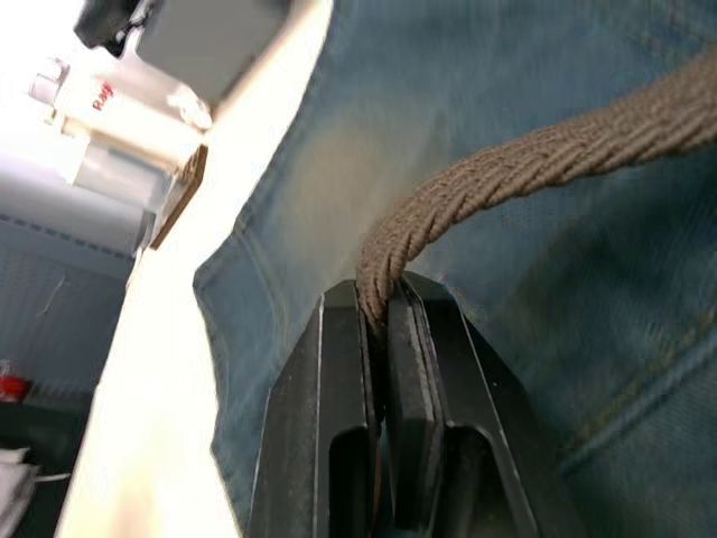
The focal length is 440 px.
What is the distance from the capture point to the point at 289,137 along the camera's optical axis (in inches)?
13.39

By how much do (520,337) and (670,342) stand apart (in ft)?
0.102

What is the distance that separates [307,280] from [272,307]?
0.120ft

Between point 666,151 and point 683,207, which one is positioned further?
point 683,207

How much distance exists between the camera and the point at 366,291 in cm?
7.6

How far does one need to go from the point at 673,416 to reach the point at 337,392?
0.206ft

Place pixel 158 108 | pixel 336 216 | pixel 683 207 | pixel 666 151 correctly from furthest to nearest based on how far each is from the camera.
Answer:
1. pixel 158 108
2. pixel 336 216
3. pixel 683 207
4. pixel 666 151

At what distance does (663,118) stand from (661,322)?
4.1 cm

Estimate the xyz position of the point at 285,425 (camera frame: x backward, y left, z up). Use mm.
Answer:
(-60, 10, -22)

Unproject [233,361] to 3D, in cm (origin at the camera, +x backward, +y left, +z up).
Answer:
(-28.1, 8.0, -6.2)

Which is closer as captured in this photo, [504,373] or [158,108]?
[504,373]

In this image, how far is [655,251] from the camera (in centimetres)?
8.6

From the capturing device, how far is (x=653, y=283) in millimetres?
85

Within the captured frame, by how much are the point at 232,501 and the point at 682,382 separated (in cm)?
20.4

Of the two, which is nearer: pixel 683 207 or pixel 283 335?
pixel 683 207

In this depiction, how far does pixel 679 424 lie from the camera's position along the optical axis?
7.7cm

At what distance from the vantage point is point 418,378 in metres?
0.062

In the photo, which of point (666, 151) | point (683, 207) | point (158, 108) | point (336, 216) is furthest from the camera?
point (158, 108)

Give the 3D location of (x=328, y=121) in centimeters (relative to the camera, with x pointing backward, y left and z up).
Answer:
(-28.8, 1.9, 9.4)

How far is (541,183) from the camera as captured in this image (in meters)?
0.067

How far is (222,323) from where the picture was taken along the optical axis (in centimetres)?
32.5

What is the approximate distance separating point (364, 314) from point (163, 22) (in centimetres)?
58.2

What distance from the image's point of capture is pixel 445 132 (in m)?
0.172
